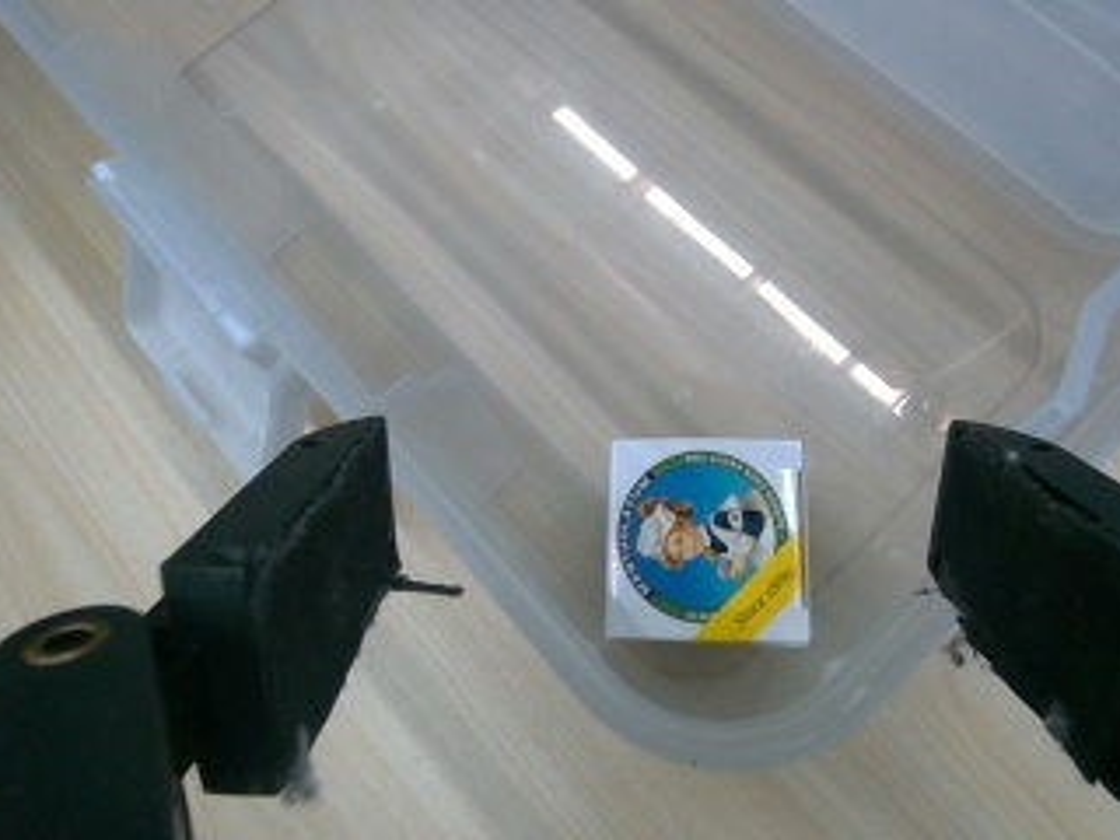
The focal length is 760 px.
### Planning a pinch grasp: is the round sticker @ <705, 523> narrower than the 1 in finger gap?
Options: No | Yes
No

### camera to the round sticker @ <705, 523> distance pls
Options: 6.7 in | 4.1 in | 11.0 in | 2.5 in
6.7 in

